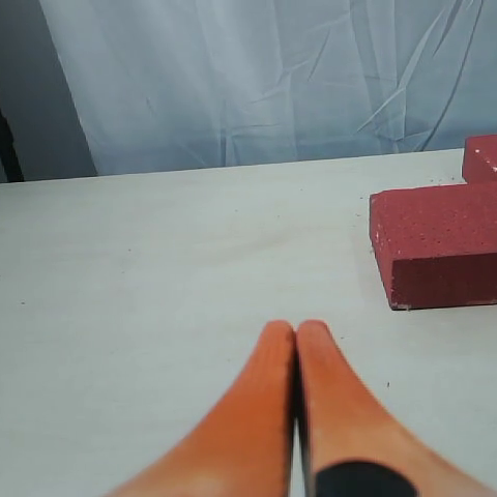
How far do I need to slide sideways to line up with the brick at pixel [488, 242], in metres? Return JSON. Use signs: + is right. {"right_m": 0.153}
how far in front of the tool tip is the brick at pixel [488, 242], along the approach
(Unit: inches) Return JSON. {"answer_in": 10.5}
